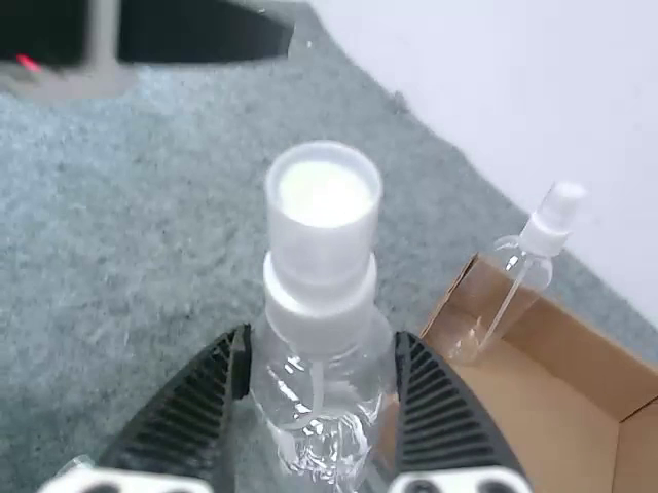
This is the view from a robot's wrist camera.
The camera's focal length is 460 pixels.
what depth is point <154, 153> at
0.431 meters.

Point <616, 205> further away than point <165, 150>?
Yes.

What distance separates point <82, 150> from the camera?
0.402 meters.

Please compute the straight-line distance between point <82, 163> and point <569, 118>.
0.503 meters.

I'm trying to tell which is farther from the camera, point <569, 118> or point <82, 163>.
Point <569, 118>.

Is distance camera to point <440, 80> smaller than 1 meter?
Yes.

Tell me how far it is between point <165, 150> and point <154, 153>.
0.011 meters.

